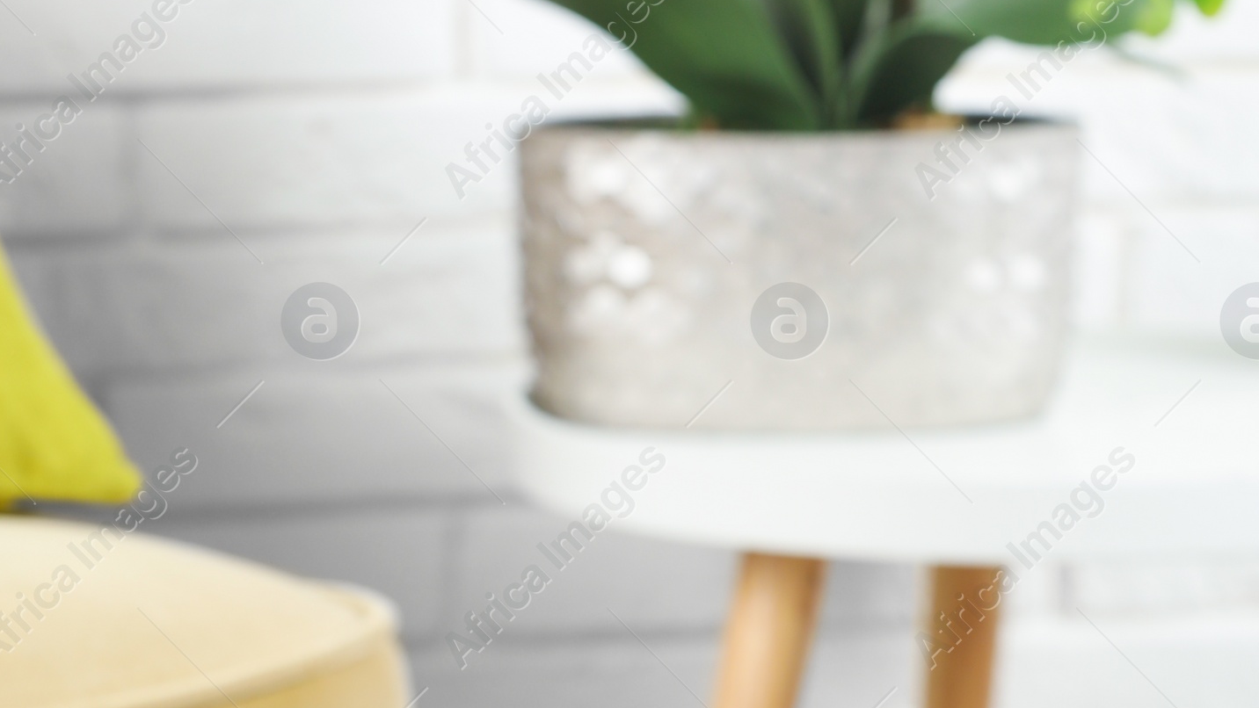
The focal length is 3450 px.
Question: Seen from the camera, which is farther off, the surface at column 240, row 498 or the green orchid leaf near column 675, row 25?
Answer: surface at column 240, row 498

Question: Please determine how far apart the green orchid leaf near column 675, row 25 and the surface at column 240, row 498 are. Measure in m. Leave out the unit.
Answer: 0.6

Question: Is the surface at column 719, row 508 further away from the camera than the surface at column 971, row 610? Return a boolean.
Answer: false

